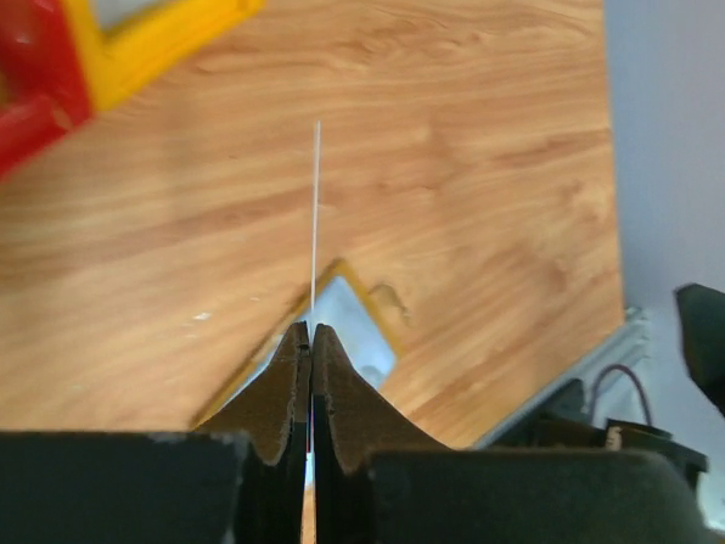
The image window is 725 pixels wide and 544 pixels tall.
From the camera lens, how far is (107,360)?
0.275 meters

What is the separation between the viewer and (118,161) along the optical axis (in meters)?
0.273

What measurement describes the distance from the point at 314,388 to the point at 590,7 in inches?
26.64

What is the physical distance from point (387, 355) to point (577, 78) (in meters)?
0.410

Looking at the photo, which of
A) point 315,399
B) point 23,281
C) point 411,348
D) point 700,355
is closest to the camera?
point 315,399

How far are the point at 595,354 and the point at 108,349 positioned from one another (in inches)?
23.24

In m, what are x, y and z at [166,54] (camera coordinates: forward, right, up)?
(0.252, -0.098, 0.108)

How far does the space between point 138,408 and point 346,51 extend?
27.8 cm

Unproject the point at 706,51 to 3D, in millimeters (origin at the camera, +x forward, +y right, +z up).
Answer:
(624, 386, 249)

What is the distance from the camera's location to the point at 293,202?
355 millimetres

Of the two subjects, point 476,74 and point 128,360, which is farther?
point 476,74

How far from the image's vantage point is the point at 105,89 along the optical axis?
0.228 meters

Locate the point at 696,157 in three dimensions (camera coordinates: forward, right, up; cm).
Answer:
(66.3, 39.9, 13.8)

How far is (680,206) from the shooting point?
2.265 feet

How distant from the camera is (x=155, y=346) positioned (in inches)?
11.55

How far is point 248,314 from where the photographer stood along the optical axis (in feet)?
1.099

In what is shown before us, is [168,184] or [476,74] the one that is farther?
[476,74]

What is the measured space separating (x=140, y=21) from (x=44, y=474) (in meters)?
0.263

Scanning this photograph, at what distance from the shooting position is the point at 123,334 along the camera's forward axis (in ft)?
0.920

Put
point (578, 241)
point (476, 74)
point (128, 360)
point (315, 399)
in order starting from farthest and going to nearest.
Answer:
point (578, 241) → point (476, 74) → point (128, 360) → point (315, 399)

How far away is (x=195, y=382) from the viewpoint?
31.2 cm

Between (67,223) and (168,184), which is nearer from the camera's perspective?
(67,223)

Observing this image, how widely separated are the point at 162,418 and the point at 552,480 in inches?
11.98
